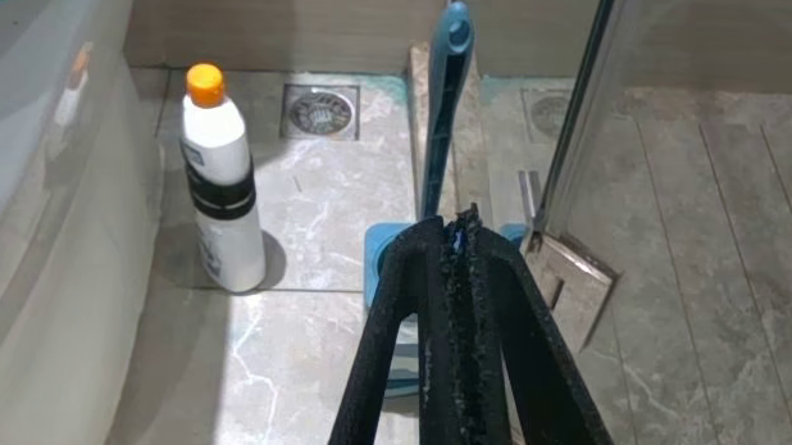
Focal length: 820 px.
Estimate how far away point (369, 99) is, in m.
1.069
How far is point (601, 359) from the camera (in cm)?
58.4
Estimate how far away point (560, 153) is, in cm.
50.2
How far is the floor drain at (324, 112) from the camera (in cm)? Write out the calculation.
True size ≈ 9.4 cm
Edge pixels: (285, 111), (357, 113)
Apparent size = sqrt((357 - 285)^2 + (113 - 111)^2) = 72 px
Distance from the camera = focal length * true size / apparent size = 820 * 9.4 / 72 = 107.1 cm
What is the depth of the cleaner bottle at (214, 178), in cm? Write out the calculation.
True size ≈ 6.1 cm
Edge pixels: (189, 183), (253, 172)
Apparent size = sqrt((253 - 189)^2 + (183 - 172)^2) = 65 px
Distance from the camera = focal length * true size / apparent size = 820 * 6.1 / 65 = 77.0 cm
